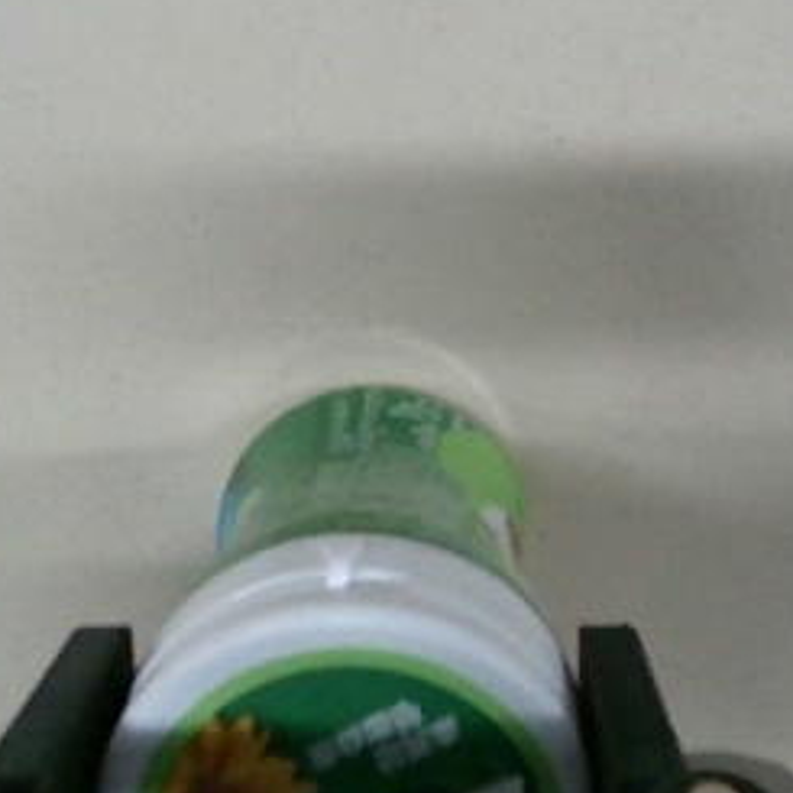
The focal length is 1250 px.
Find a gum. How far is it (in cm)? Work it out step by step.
Pixel: (360, 729)
Opposite edges: (131, 700), (574, 700)
Apparent size = 574 - 131 = 443 px
Actual size ≈ 4.7 cm
Distance from the camera = focal length · actual size / apparent size = 1250 · 4.7 / 443 = 13.3 cm
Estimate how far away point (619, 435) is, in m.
0.213
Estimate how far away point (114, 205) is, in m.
0.204
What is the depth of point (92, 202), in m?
0.203
